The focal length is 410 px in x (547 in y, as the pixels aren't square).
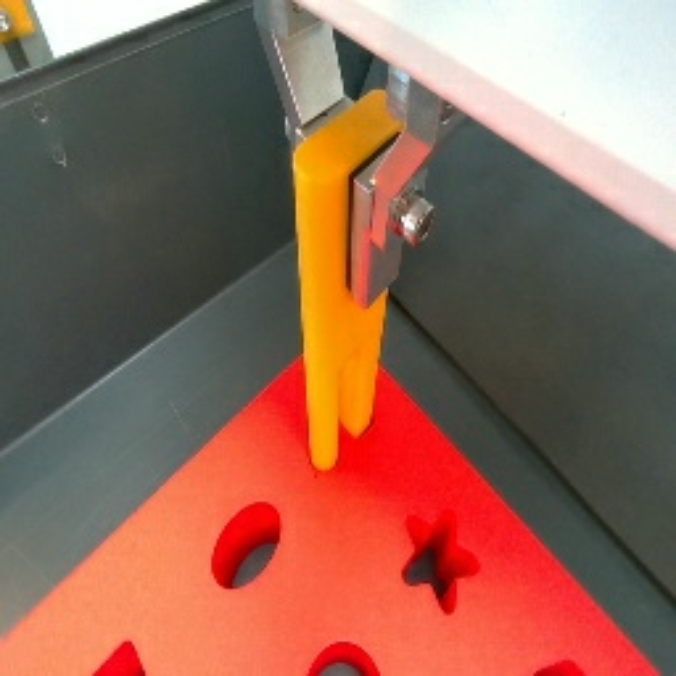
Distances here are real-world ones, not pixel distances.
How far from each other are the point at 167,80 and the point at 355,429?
0.688ft

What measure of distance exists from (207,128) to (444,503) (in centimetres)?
24.8

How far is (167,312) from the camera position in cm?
32.7

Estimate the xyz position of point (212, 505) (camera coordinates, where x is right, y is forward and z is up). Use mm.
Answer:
(-61, 214, -66)

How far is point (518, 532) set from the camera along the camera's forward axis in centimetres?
20.9

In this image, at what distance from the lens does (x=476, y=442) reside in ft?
0.946

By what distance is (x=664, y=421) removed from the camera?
0.240 m

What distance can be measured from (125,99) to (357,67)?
0.193 meters

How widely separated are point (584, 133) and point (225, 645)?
196mm

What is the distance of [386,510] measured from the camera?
214mm

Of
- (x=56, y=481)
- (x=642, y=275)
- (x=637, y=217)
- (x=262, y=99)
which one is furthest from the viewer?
(x=262, y=99)

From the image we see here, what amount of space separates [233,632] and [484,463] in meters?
0.180

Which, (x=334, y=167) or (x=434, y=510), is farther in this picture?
(x=434, y=510)

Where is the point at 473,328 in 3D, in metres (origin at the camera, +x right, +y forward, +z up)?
(0.107, 0.306, 0.005)

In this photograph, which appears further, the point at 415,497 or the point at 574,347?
the point at 574,347

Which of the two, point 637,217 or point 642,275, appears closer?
point 637,217

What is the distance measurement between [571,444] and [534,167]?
14.2 cm

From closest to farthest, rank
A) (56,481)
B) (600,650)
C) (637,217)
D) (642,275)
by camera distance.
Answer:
(637,217) < (600,650) < (642,275) < (56,481)

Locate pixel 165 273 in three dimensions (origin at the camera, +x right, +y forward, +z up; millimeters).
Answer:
(-127, 315, 37)

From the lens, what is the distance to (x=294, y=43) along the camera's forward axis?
0.118 metres

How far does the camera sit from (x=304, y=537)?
8.16 inches

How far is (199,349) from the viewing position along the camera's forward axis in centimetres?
32.3

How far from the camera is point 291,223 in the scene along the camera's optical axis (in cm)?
37.6
